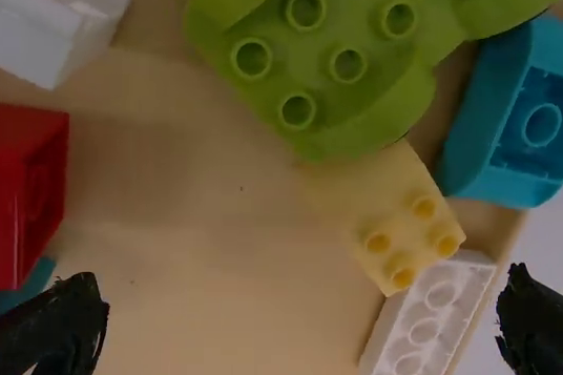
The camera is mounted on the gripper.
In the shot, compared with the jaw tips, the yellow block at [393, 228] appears higher.
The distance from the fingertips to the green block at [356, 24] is 6.5 centimetres.
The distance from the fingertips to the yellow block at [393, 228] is 3.9 centimetres.
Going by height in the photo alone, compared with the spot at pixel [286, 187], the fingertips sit lower.
